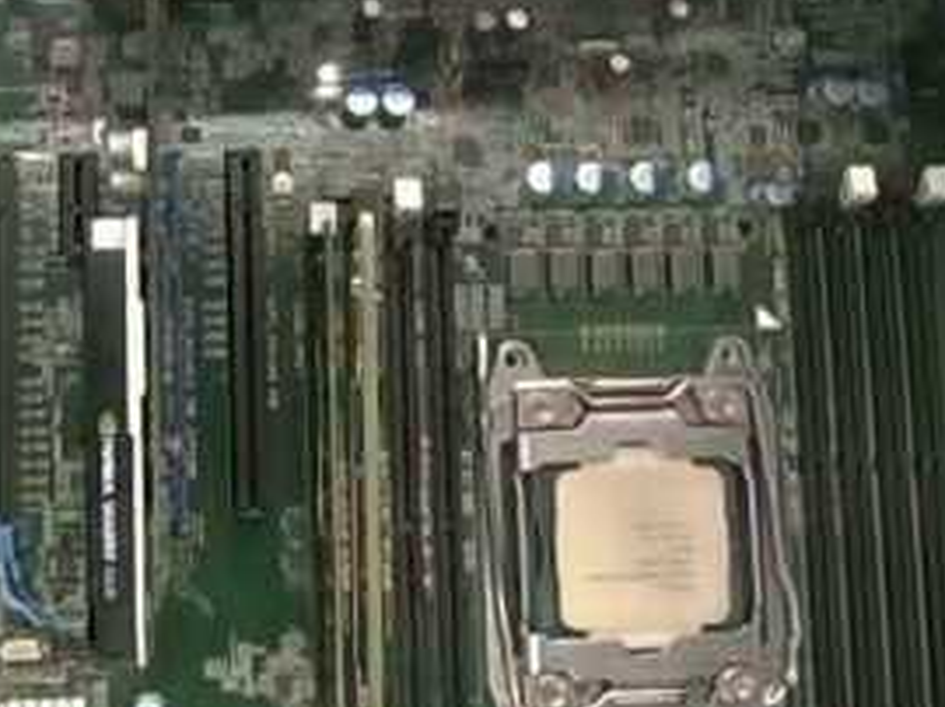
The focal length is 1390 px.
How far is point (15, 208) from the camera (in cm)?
34.7
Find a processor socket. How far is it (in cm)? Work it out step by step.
Pixel: (635, 540)
Edges: (485, 553), (782, 539)
Size in the image = √((782 − 485)² + (553 − 539)²) = 297 px
Actual size ≈ 7.5 cm
Distance = focal length × actual size ÷ size in the image = 1390 × 7.5 ÷ 297 = 35.1 cm
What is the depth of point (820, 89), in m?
0.359
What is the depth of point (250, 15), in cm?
35.7
